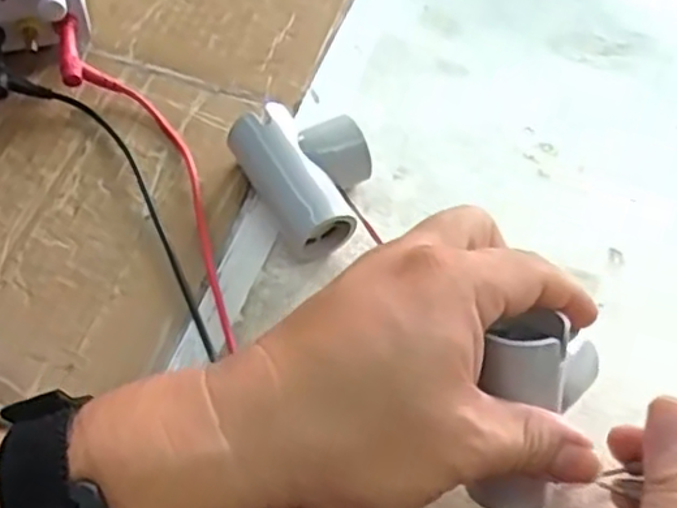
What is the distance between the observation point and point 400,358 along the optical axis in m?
0.24

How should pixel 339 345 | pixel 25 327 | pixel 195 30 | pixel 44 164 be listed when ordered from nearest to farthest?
1. pixel 339 345
2. pixel 25 327
3. pixel 44 164
4. pixel 195 30

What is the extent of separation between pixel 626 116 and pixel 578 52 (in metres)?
0.05

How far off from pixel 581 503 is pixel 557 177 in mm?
171

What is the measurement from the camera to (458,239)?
29.7 centimetres

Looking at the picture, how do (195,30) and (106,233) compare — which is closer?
(106,233)

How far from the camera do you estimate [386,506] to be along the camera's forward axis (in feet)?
0.81

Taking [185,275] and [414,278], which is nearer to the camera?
[414,278]

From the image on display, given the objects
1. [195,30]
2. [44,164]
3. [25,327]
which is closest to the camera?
[25,327]

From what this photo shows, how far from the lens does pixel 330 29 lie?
18.51 inches

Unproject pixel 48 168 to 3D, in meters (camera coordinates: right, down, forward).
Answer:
(-0.146, -0.043, 0.406)

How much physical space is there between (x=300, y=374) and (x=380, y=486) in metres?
0.04

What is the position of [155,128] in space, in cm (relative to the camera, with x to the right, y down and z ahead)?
(-9.6, -6.6, 42.3)

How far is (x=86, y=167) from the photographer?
1.336 feet

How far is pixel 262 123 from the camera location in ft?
1.27

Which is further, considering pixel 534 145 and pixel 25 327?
pixel 534 145

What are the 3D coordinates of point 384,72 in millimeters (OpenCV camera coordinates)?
(26, -103, 457)

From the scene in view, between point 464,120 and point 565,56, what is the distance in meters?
0.08

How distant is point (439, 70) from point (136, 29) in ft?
0.57

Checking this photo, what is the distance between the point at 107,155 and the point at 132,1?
11.4 cm

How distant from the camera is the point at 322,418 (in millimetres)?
237

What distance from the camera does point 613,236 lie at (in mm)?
410

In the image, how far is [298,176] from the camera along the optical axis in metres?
0.37
